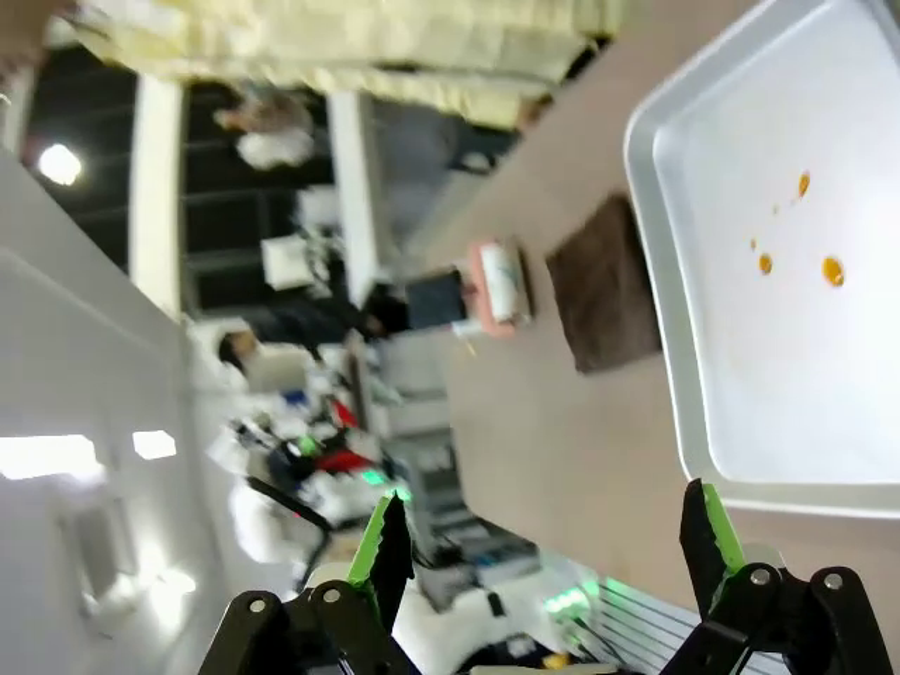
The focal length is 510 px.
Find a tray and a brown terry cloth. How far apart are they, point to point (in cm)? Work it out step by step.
Tray: at (782, 357), depth ≈ 33.0 cm
Brown terry cloth: at (598, 270), depth ≈ 53.2 cm
Gap in the image plane ≈ 12.9 cm
Depth gap = 53.2 − 33.0 = 20.2 cm
Distance = √(gap in the image plane² + depth gap²) = √(12.9² + 20.2²) = 24.0 cm
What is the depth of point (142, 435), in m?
3.725
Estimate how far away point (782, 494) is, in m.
0.321
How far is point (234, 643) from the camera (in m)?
0.076
